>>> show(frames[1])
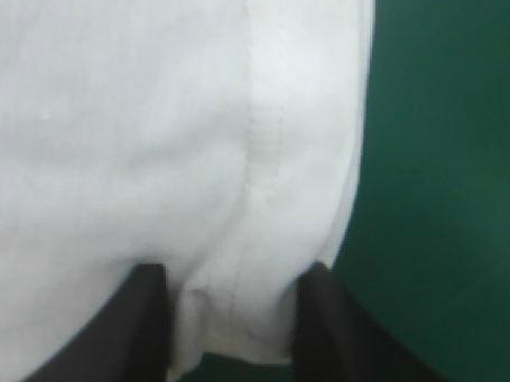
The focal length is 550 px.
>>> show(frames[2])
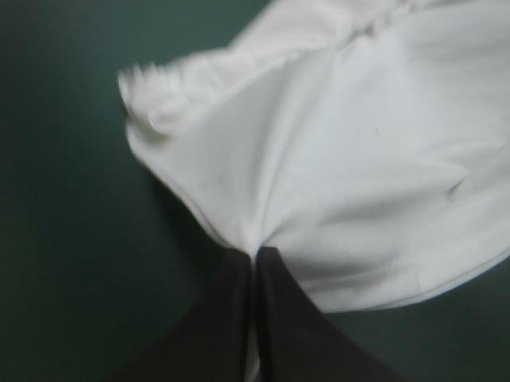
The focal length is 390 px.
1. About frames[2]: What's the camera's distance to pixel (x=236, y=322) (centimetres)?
8 centimetres from the camera.
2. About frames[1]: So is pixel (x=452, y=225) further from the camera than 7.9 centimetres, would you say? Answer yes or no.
yes
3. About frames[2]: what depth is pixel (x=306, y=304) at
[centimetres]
Maybe 8 centimetres.
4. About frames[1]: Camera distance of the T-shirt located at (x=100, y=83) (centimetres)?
Estimated at 10 centimetres.
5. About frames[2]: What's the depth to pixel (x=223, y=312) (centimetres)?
Roughly 8 centimetres from the viewpoint.
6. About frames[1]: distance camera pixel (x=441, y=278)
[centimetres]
Approximately 13 centimetres.
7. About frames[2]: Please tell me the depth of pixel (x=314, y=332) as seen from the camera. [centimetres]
Close to 7 centimetres.
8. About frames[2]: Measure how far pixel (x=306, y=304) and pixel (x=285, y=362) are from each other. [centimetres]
Best guess: 2 centimetres.
